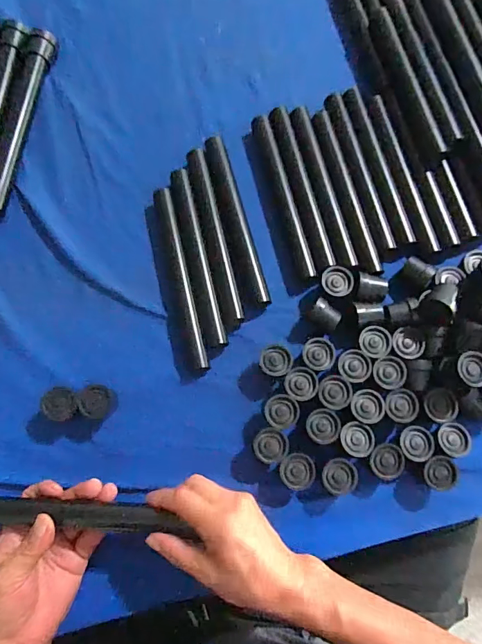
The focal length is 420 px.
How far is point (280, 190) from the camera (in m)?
0.50
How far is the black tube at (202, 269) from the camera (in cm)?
48.3
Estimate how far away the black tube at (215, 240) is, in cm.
49.1
